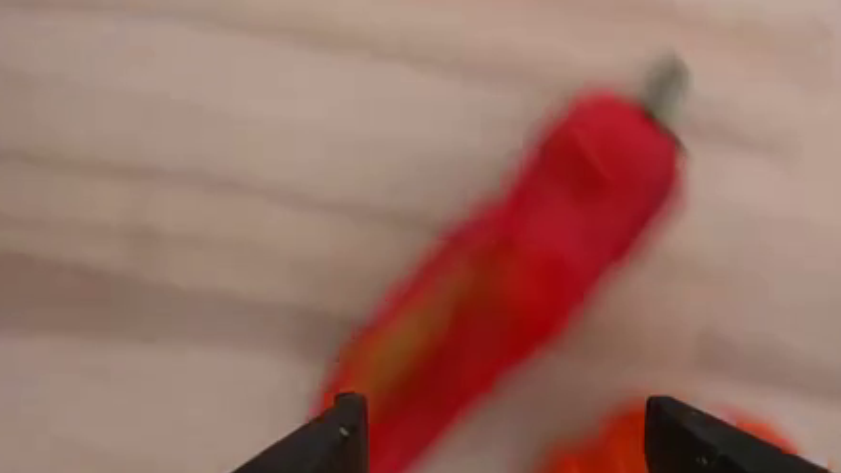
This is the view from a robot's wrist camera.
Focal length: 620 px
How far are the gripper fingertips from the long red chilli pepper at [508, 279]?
0.048 m

